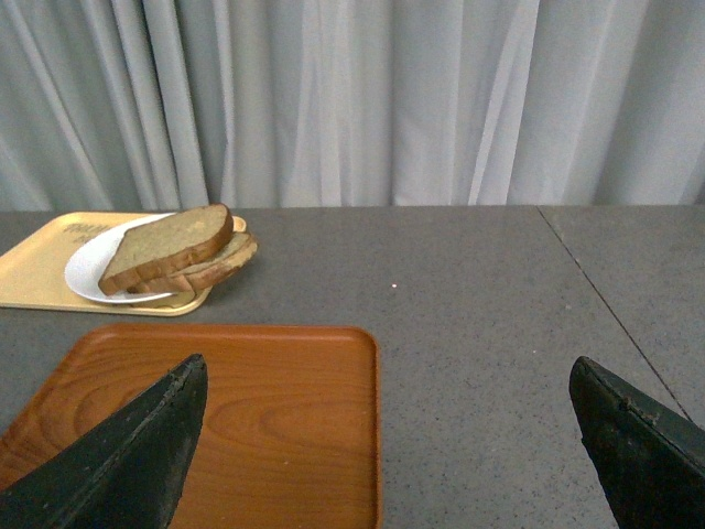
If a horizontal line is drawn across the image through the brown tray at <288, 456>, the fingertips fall above it.
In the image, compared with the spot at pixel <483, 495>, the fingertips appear higher.
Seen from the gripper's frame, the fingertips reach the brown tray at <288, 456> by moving 0.059 m left, 0.228 m down and 0.146 m forward.
